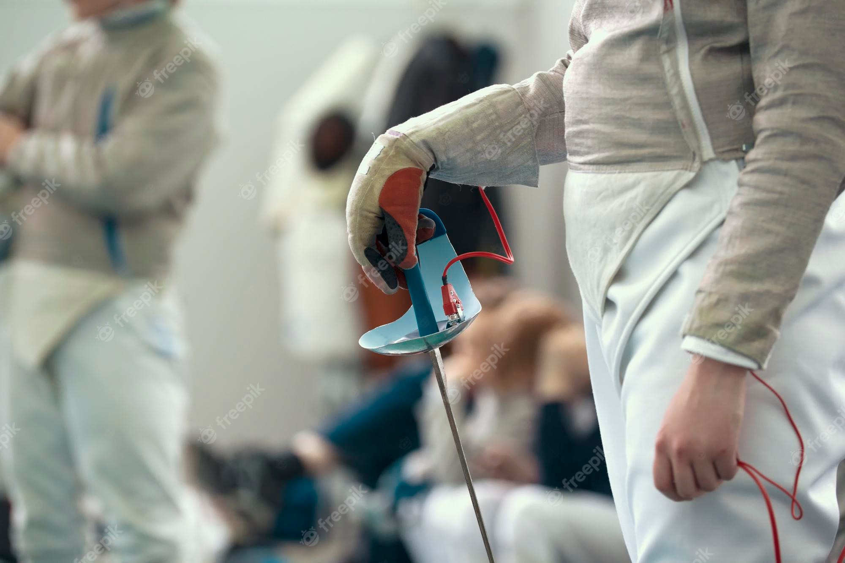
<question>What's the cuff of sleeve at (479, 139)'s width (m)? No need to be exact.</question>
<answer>0.11</answer>
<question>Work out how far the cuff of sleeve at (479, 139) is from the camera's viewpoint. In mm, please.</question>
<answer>1475</answer>
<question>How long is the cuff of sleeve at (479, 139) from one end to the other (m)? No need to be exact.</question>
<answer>0.16</answer>
